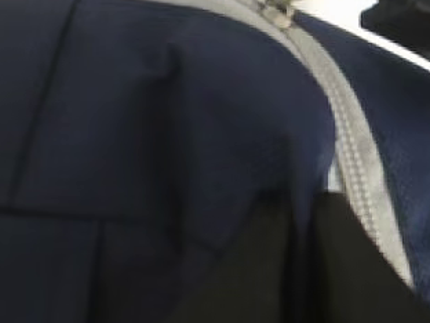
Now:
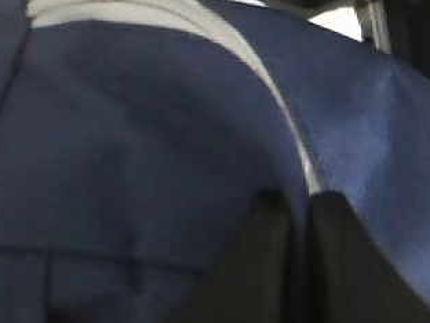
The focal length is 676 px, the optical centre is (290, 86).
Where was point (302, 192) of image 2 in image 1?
moved
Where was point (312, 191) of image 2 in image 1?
moved
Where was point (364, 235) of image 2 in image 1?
on the gripper
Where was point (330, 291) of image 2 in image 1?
on the gripper
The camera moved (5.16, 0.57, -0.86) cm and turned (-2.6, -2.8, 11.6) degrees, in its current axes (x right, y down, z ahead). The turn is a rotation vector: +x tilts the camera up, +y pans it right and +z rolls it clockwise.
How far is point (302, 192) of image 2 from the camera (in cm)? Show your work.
Match in image 1: it moved, so can't triangulate
Depth by eye: about 11.6 cm
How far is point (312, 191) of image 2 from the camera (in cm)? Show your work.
Match in image 1: it moved, so can't triangulate
Depth by eye: about 11.9 cm
